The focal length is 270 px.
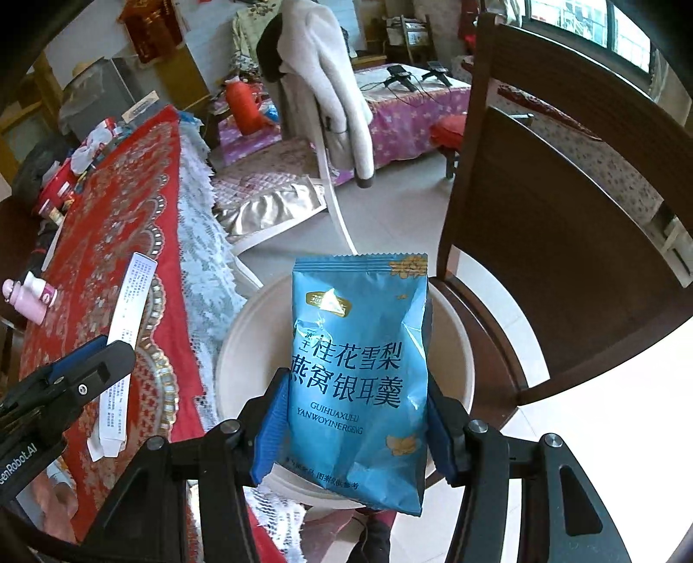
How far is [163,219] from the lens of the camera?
1.061 feet

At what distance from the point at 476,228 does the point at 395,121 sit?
3.689ft

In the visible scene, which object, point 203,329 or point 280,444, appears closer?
point 280,444

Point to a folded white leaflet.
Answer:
(131, 305)

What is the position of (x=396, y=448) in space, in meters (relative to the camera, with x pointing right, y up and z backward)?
(0.018, -0.051, -0.086)

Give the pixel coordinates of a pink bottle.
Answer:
(30, 297)

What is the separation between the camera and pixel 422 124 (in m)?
1.202

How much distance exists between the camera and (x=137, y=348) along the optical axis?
209 millimetres

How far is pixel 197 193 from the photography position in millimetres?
510

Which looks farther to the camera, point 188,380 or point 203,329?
point 203,329

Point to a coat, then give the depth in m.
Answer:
(325,87), 0.446 m

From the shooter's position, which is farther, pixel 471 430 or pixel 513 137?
pixel 513 137

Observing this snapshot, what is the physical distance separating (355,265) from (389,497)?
0.346 ft

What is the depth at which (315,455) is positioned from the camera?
3.63 inches

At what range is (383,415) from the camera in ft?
0.301

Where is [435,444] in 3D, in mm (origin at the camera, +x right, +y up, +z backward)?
(30, -48, -81)

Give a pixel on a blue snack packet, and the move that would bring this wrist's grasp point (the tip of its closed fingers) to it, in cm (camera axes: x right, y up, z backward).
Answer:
[359,381], offset (0.3, 0.8, 2.7)

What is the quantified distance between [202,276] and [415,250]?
947mm

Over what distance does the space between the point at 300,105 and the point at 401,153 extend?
0.925 meters

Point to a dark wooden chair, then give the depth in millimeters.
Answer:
(554, 242), 272 millimeters

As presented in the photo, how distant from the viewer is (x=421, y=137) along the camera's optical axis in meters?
1.280

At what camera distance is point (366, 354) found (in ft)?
0.351
